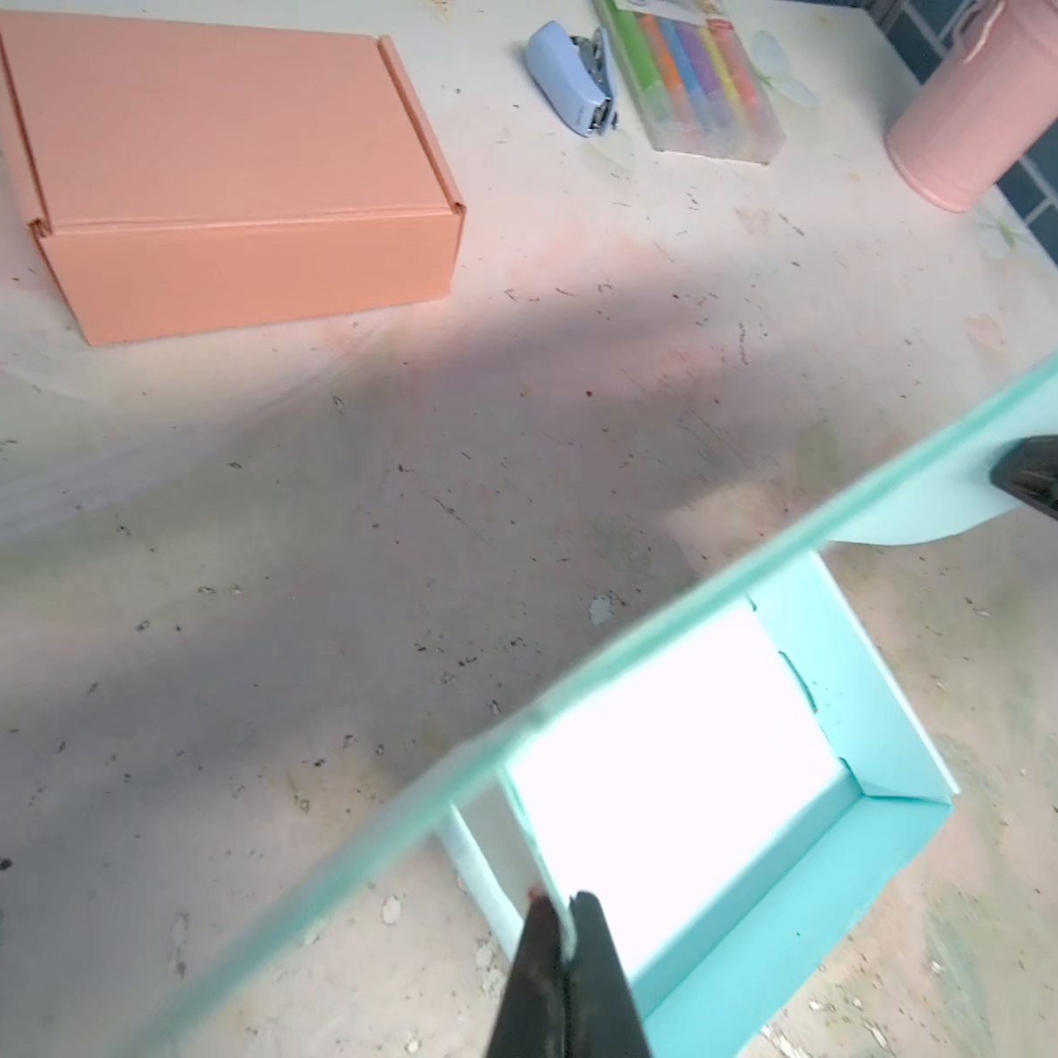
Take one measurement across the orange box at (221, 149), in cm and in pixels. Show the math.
Actual span ≈ 15.4 cm
Opposite edges: (13, 177), (428, 122)
Apparent span = √((428 - 13)² + (177 - 122)²) = 419 px
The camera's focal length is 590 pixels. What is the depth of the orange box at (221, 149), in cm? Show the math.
Depth = focal length × actual span / apparent span = 590 × 15.4 / 419 = 21.7 cm
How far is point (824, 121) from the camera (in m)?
0.473
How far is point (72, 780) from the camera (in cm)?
18.1
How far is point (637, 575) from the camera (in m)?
0.269
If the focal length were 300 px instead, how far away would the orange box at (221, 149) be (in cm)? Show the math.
Depth = focal length × actual span / apparent span = 300 × 15.4 / 419 = 11.0 cm
